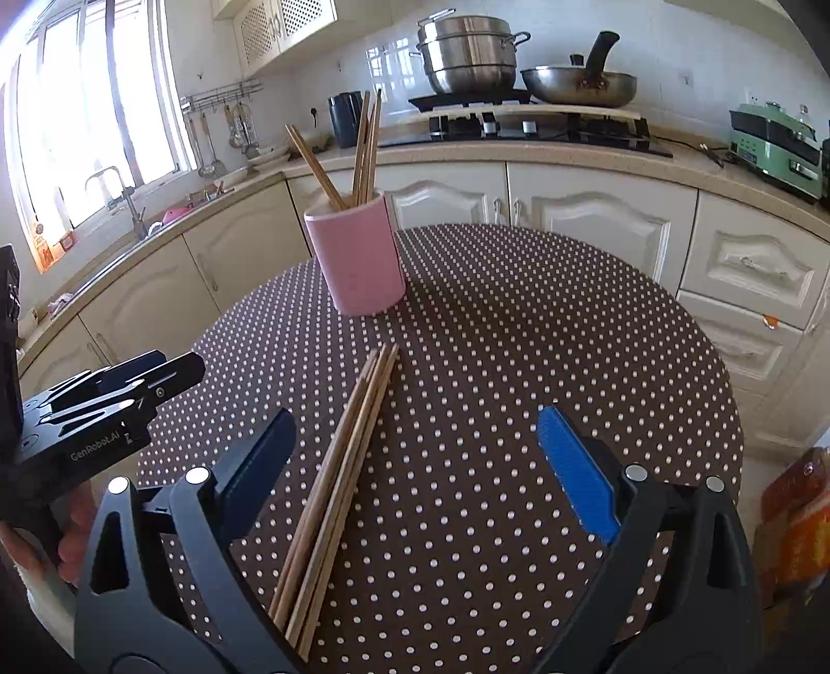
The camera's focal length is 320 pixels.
The real width of the pink cup located at (356, 249) is roughly 7 centimetres.
Measured from the camera, the farther of the dotted cloth located at (465, 558) and the pink cup located at (356, 249) is the pink cup.
